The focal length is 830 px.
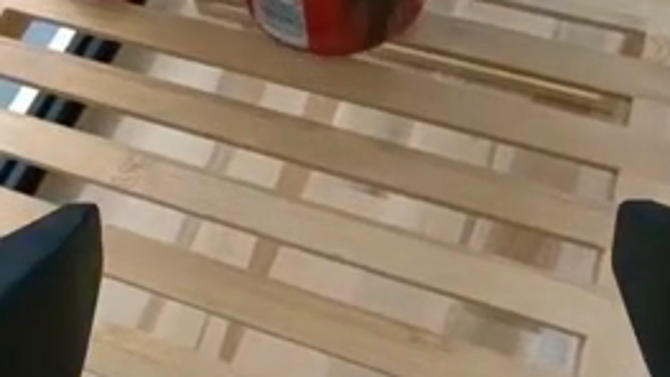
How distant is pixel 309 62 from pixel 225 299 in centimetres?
9.1

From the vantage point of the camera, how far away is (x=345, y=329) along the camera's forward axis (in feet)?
0.779

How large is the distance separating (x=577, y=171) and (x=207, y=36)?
138mm

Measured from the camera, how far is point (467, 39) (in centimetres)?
28.5

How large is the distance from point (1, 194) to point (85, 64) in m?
0.057

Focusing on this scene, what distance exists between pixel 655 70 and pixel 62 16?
0.213 metres

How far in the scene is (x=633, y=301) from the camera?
0.106 metres

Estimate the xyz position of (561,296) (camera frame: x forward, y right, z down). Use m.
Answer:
(0.243, 0.064, 0.030)

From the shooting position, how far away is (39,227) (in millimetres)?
96

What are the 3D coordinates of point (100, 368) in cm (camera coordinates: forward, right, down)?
(23.6, -6.6, 5.0)

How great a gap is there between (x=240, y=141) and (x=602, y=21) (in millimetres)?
132

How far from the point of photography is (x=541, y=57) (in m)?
0.281

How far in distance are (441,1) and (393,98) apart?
4.9 centimetres

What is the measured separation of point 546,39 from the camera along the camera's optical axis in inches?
11.21

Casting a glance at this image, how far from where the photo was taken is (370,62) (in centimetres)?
28.9

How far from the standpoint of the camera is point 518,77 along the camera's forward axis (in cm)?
29.4

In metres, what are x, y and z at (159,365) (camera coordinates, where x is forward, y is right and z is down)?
(0.235, -0.050, 0.049)

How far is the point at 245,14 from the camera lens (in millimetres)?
301
